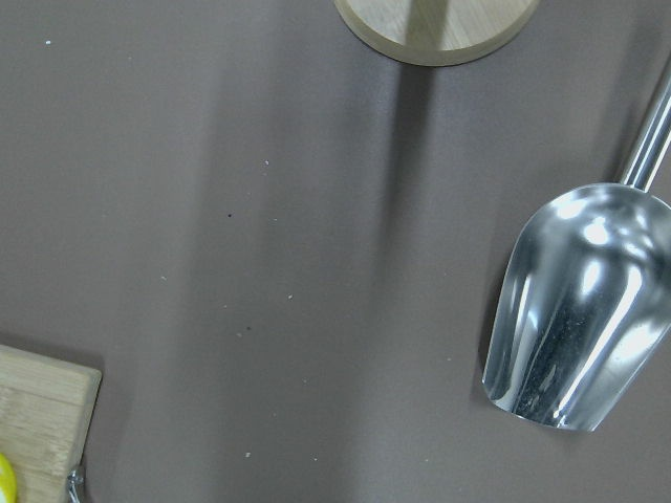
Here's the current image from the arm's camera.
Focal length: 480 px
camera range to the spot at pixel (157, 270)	0.33 m
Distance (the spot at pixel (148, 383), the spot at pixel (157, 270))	0.07 m
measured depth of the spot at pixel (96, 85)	0.34 m
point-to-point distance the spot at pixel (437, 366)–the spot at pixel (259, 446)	0.13 m
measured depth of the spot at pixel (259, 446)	0.31 m
